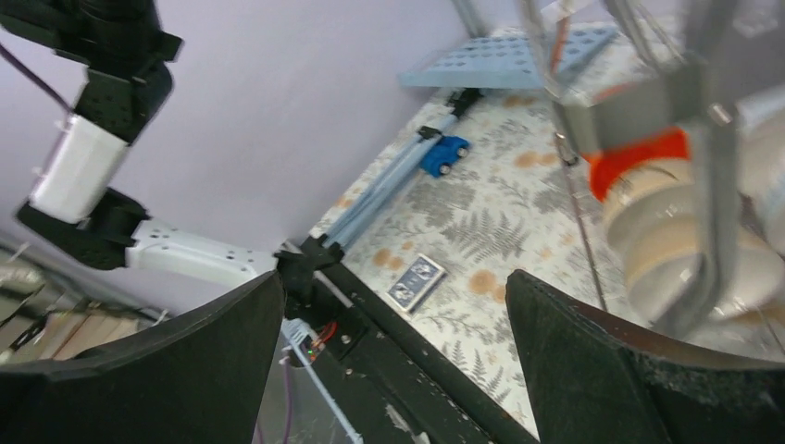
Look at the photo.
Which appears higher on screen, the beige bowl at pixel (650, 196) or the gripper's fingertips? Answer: the beige bowl at pixel (650, 196)
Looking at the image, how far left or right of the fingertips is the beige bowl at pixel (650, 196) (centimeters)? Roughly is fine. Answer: right 23 centimeters
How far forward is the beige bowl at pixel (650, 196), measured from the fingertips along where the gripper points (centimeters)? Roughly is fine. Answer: 17 centimeters
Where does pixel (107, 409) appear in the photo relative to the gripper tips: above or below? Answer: below
